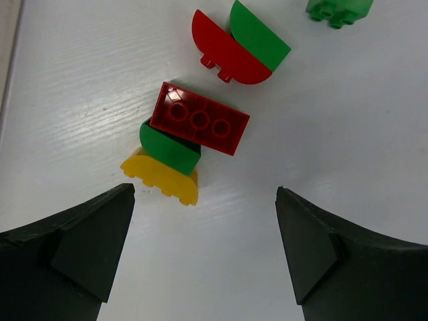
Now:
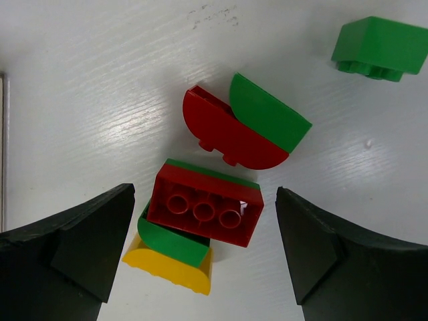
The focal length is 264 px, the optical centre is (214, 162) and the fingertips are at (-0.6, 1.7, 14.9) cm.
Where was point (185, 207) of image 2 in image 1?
[184, 115]
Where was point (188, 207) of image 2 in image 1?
[186, 115]
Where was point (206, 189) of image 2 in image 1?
[203, 99]
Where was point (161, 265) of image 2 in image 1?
[157, 172]
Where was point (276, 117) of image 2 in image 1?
[264, 39]
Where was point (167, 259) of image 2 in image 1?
[163, 166]
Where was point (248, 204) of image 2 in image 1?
[237, 116]
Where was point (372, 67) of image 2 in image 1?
[335, 10]
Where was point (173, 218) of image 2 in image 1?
[172, 125]
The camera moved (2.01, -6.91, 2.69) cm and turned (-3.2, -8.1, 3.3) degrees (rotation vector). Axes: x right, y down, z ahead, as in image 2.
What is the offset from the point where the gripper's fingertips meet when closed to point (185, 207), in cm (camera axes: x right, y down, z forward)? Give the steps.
In image 1: (184, 115)
Lens distortion: small
Corrected for the turn = (184, 115) rotated by (3.2, 8.1, -3.3) degrees = (218, 101)
Disparity in y = 101 - 207 = -106 px
Pixels from centre = 101 - 162 = -61 px
Depth = (focal length * move down - pixels from centre * move ahead) / disparity = (264 * (-6.91) - (-61) * 2.69) / (-106) = (-1824.24 - (-164.09)) / (-106) = -1660.15 / (-106) = 15.7 cm
Right of the camera = (x - centre x) * depth / focal length = (185 - 214) * 15.7 / 264 = -1.7 cm
Down from the camera = (y - centre y) * depth / focal length = (207 - 162) * 15.7 / 264 = 2.7 cm
From the fingertips = (right, down, depth) - fingertips = (-1.7, 2.7, 15.7) - (-0.6, 1.7, 14.9) = (-1.1, 1.0, 0.8) cm
Would the fingertips close on that exact spot? maybe
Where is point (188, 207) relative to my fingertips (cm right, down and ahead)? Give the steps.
In image 1: (186, 115)
Lens distortion: small
Corrected for the turn = (186, 115) rotated by (3.2, 8.1, -3.3) degrees = (220, 101)
Disparity in y = 101 - 207 = -106 px
Pixels from centre = 101 - 162 = -61 px
Depth = (focal length * move down - pixels from centre * move ahead) / disparity = (264 * (-6.91) - (-61) * 2.69) / (-106) = (-1824.24 - (-164.09)) / (-106) = -1660.15 / (-106) = 15.7 cm
Right of the camera = (x - centre x) * depth / focal length = (188 - 214) * 15.7 / 264 = -1.5 cm
Down from the camera = (y - centre y) * depth / focal length = (207 - 162) * 15.7 / 264 = 2.7 cm
From the fingertips = (right, down, depth) - fingertips = (-1.5, 2.7, 15.7) - (-0.6, 1.7, 14.9) = (-0.9, 1.0, 0.8) cm
Would the fingertips close on that exact spot? maybe
